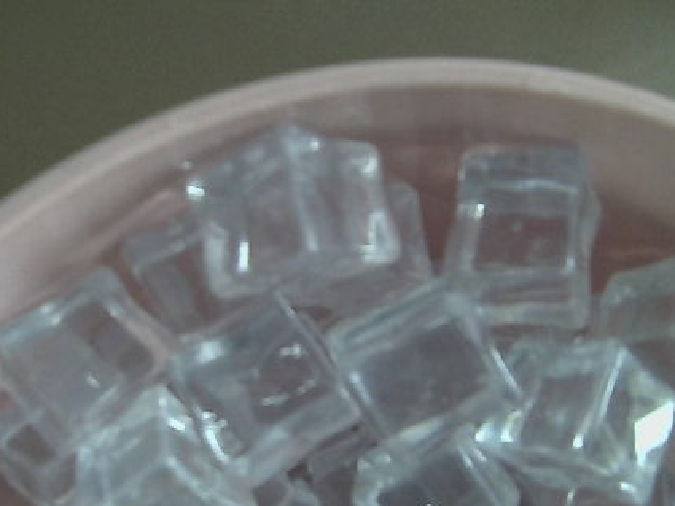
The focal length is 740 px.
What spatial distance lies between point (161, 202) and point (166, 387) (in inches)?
1.28

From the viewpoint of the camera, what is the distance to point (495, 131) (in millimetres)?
119

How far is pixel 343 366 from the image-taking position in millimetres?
131

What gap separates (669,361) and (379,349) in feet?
0.169

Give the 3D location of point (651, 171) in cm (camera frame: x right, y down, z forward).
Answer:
(4.8, -1.3, 11.9)

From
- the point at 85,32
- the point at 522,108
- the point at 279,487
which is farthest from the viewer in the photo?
the point at 85,32

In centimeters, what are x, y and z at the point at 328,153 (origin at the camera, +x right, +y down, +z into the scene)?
(-0.1, -1.6, 11.9)

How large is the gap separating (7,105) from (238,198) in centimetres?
9.1

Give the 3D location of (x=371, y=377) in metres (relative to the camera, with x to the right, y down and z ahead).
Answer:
(0.006, 0.022, 0.132)

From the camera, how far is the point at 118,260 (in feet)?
0.401

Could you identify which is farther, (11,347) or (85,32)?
(85,32)

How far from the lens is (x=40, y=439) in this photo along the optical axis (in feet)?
0.393

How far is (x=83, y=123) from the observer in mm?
181

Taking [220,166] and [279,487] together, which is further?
[279,487]

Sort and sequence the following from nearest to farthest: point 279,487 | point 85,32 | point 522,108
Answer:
1. point 522,108
2. point 279,487
3. point 85,32

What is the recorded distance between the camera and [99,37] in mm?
182

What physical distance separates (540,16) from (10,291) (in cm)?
15.8

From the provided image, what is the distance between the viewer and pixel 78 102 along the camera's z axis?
7.12 inches

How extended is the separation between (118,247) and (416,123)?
0.052m

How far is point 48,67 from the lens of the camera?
0.179m

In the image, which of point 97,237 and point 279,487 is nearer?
point 97,237

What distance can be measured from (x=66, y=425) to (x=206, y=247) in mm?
39

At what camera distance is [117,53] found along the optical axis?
183 millimetres
